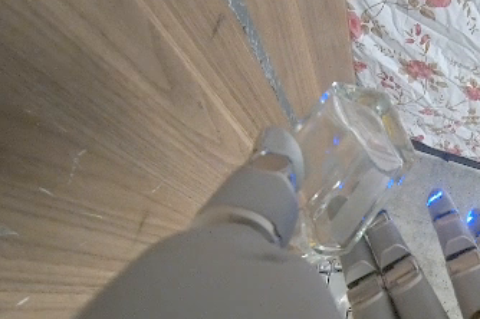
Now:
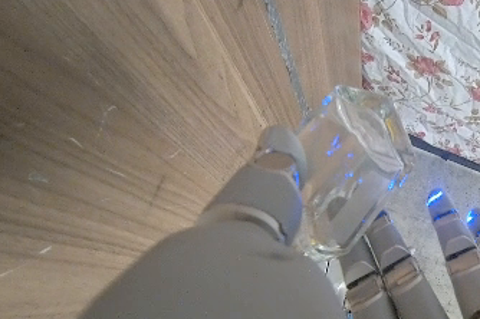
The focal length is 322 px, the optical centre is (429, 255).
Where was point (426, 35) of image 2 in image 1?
[416, 38]
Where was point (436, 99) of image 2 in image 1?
[431, 102]
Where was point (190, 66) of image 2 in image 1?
[165, 100]
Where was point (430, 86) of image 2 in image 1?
[425, 89]
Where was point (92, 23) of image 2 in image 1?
[52, 72]
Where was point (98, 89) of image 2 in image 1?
[65, 136]
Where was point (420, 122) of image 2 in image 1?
[418, 125]
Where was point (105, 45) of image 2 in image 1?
[69, 91]
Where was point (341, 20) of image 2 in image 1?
[328, 32]
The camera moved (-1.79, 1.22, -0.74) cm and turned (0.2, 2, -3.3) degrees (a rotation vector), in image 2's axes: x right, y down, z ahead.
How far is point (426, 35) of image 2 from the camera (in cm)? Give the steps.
In image 1: (416, 38)
Lens distortion: small, but non-square pixels can throw off triangulation
Estimated depth: about 60.7 cm
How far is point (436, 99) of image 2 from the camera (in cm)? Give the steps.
In image 1: (431, 102)
Lens distortion: small, but non-square pixels can throw off triangulation
Estimated depth: about 77.4 cm
